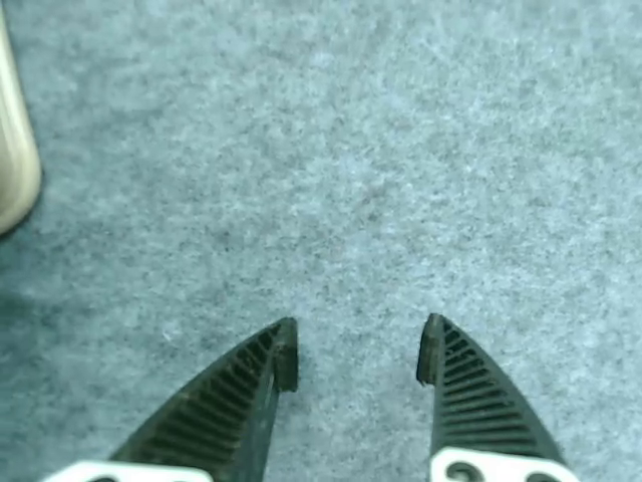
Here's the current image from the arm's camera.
**Question:** Tell me how far into the scene point [312, 266] sits, measured from the camera. Give it in cm. Return JSON.
**Answer:** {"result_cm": 13.3}

**Question:** Tell me how far into the scene point [237, 266] sits, measured from the camera. Give it in cm. Return JSON.
**Answer:** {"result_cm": 13.0}

**Question:** Tell me how far into the scene point [247, 263] sits, measured from the camera. Give it in cm. Return JSON.
**Answer:** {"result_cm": 13.1}

